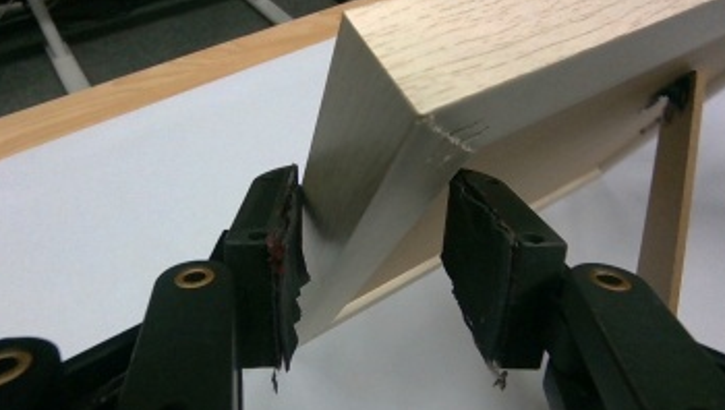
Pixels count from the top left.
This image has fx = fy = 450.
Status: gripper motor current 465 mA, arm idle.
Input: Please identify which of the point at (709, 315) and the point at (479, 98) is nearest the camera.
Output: point at (479, 98)
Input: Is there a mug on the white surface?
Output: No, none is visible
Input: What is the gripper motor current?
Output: 465 mA
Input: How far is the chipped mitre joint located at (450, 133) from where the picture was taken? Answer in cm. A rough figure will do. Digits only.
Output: 9
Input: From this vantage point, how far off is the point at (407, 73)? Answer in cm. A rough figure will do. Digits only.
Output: 8
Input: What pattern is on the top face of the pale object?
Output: It has a light wood-grain pattern with fine streaks.
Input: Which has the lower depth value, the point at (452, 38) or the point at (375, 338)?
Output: point at (452, 38)
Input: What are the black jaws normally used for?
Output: Gripping and holding objects
